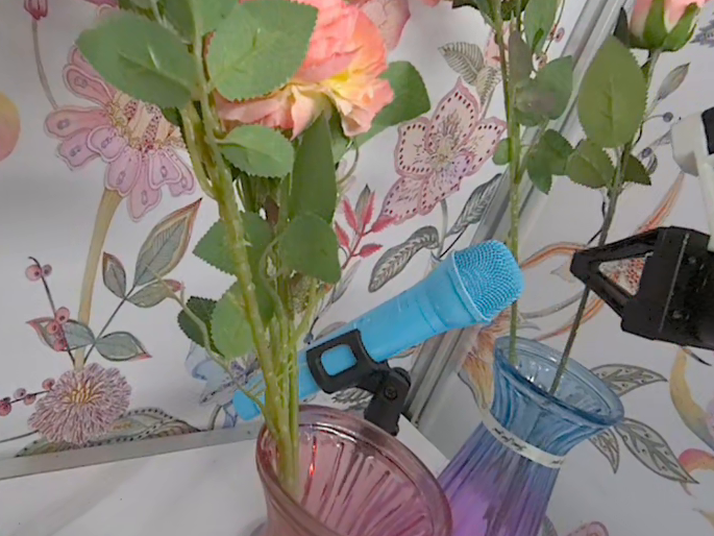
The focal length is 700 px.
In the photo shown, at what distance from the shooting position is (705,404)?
739 millimetres

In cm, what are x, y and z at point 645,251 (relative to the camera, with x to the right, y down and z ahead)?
(18.2, -1.0, 48.7)

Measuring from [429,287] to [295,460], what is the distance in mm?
187

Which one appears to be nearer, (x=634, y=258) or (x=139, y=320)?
(x=634, y=258)

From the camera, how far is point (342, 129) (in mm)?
281

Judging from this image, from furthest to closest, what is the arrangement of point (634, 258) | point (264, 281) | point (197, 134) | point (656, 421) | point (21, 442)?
point (656, 421), point (21, 442), point (634, 258), point (264, 281), point (197, 134)

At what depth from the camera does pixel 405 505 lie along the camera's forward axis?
1.172 feet

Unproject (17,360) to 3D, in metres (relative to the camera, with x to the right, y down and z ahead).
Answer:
(-0.269, 0.068, 0.520)

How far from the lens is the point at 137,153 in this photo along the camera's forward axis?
511 mm

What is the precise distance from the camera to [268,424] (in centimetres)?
32.0

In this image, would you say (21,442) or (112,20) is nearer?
(112,20)

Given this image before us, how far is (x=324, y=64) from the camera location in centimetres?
24.7

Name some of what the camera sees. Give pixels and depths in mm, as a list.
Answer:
- blue microphone (426,308): 479 mm

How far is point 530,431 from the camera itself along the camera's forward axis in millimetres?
533

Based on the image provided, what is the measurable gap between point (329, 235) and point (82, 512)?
0.38 meters

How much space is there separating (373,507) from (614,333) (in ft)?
1.66

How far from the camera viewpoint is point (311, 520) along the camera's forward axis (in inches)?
11.62

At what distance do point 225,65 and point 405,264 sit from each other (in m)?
0.59
